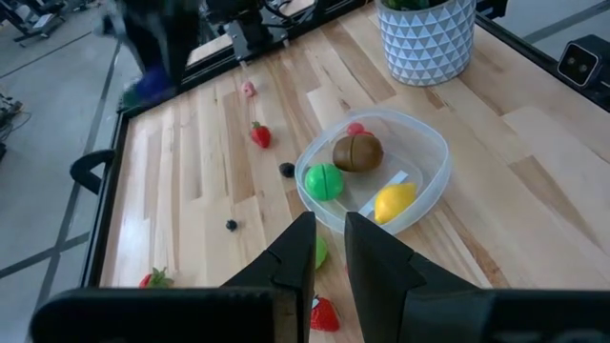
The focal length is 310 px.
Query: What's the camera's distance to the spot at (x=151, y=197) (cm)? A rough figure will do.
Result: 54 cm.
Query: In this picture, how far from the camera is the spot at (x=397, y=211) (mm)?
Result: 325 mm.
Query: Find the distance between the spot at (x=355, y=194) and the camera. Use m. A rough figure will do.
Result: 0.41 m.
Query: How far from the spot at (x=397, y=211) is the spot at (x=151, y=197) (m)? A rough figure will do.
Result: 0.43 m.
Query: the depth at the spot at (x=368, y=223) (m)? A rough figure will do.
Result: 0.09 m.
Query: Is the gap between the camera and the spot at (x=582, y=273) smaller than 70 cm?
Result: Yes.
